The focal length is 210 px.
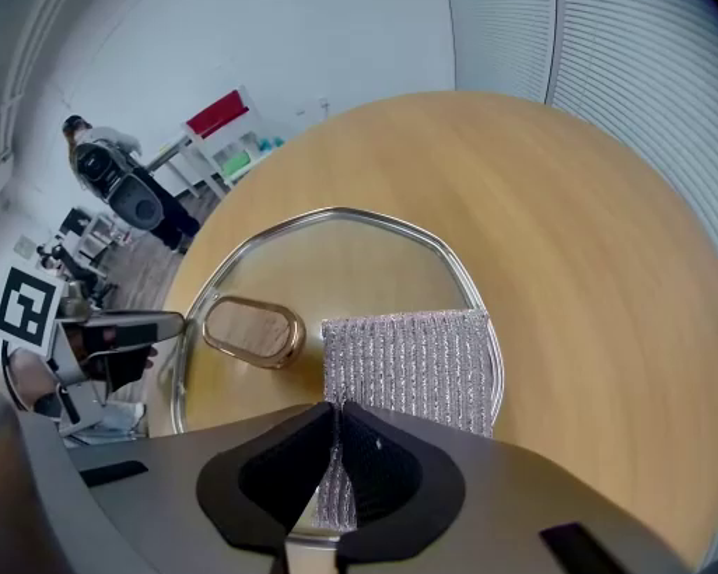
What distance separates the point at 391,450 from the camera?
2.58 inches

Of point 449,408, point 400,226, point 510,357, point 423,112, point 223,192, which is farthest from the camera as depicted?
point 223,192

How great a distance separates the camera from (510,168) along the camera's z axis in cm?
22.2

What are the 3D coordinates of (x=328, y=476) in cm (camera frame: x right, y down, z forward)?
(-1.5, 10.7, 9.3)

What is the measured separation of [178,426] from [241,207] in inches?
12.35

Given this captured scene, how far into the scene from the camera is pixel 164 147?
115.5cm

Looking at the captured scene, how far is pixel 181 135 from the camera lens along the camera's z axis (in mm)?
1147

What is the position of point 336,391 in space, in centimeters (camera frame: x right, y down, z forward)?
(-1.2, 5.8, 10.9)

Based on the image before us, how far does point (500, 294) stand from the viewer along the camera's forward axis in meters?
0.154

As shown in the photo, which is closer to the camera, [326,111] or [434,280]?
[434,280]

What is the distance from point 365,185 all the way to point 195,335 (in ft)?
0.900

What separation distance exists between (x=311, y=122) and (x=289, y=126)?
0.237 m

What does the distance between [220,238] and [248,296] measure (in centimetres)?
13.9

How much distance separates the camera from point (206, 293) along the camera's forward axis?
217 millimetres

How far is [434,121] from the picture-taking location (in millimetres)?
314

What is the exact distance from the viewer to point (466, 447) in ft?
0.205

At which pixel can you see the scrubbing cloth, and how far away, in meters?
[410, 364], 0.110 meters

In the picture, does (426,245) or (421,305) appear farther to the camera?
(426,245)
